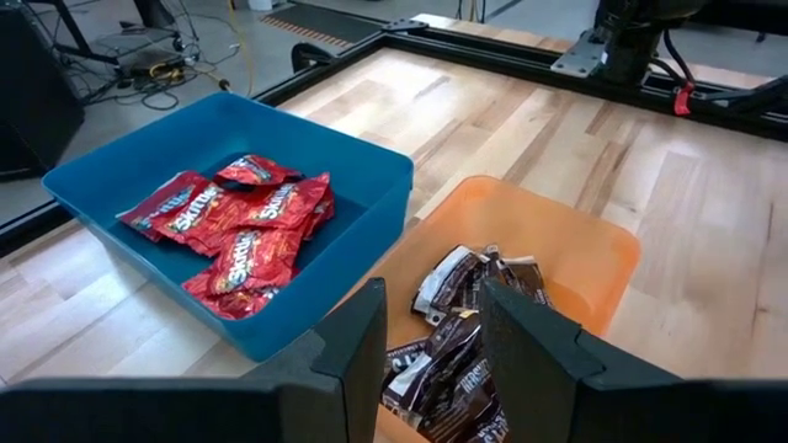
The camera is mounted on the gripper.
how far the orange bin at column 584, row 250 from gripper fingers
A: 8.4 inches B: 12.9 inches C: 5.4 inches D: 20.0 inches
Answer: A
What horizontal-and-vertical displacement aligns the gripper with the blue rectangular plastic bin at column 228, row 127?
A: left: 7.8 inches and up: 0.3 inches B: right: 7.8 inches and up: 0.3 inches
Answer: A
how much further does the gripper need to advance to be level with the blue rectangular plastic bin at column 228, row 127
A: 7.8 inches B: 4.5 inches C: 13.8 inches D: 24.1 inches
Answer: C
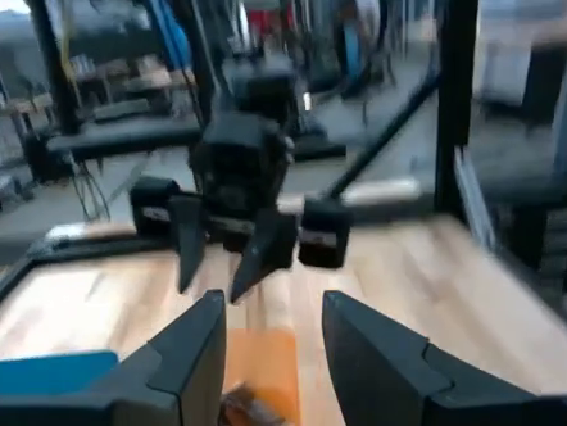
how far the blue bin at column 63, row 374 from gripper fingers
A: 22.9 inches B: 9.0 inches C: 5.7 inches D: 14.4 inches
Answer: D
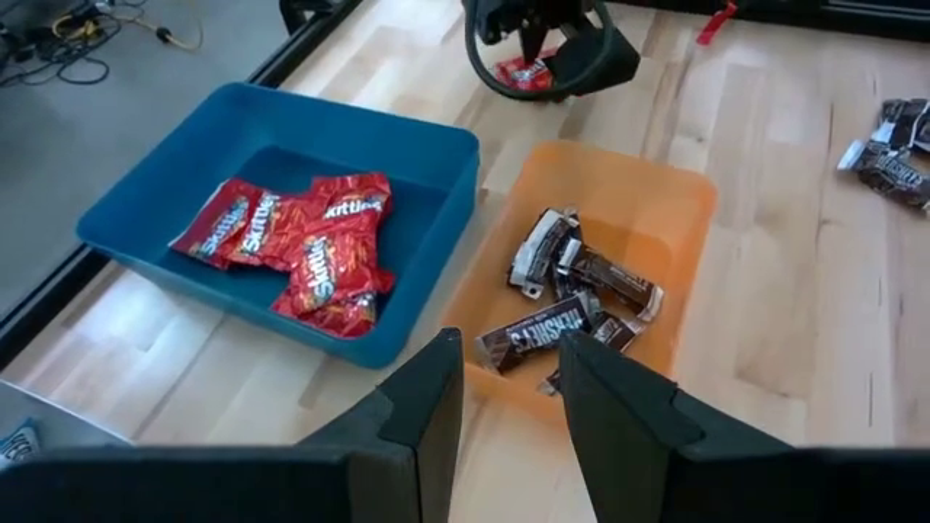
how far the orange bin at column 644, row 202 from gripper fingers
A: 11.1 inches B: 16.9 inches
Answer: A
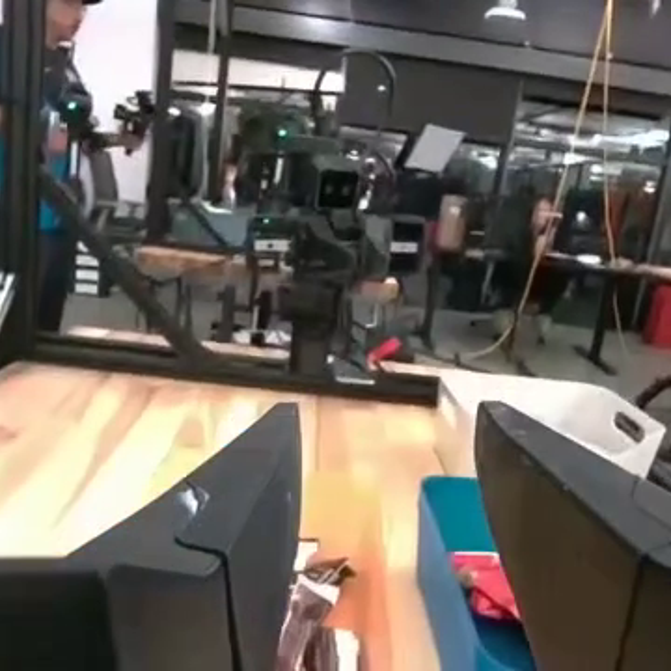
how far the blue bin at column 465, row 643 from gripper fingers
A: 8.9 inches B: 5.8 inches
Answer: A
